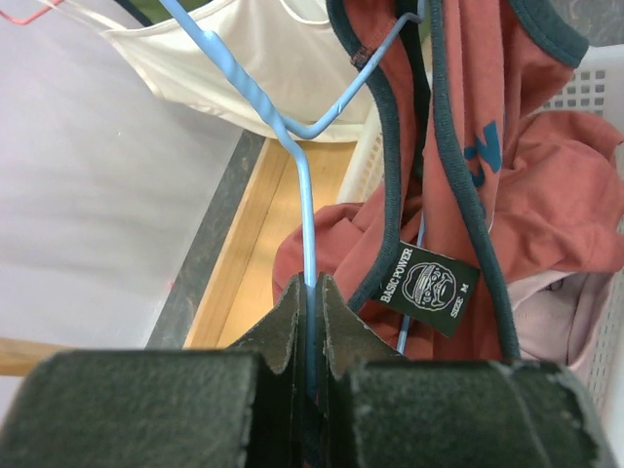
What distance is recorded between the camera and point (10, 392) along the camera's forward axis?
0.57 meters

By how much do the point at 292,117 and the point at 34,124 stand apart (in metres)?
0.37

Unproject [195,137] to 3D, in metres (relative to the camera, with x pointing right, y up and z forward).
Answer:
(-0.229, 0.182, 0.712)

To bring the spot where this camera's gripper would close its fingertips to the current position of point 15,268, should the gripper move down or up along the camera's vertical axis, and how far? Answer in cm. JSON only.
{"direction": "down", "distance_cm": 3.0}

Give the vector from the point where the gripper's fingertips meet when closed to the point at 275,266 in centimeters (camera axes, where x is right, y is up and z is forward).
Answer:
(-3.9, -1.1, 21.7)

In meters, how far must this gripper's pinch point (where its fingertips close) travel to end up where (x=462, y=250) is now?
0.09

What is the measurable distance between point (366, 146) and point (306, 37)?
0.13 metres

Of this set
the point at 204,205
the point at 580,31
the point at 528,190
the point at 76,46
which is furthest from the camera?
the point at 204,205

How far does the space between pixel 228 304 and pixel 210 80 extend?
323 millimetres

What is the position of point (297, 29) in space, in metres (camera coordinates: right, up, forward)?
(-0.018, 0.185, 0.341)

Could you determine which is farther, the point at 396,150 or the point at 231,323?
the point at 231,323

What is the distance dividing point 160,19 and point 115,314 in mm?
477

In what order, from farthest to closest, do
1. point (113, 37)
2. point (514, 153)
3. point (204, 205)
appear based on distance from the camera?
point (204, 205) > point (113, 37) > point (514, 153)

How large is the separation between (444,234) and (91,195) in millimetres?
590

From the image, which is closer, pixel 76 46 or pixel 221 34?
pixel 221 34

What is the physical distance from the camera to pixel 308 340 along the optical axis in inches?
3.57

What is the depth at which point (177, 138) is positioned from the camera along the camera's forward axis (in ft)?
2.26

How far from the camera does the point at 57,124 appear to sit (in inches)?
21.70

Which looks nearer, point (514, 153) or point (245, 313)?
point (514, 153)

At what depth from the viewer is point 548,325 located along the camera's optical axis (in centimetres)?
30.7

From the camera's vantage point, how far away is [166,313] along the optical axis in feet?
2.27

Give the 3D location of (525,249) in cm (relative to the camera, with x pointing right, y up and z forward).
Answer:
(15.9, -1.0, 29.0)

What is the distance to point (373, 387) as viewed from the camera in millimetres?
33

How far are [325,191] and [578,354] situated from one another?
37.9 cm

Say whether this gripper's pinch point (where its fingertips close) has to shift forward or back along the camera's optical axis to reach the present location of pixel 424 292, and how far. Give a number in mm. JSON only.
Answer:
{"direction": "forward", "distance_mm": 41}

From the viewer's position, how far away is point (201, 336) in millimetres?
561

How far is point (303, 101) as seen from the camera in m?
0.46
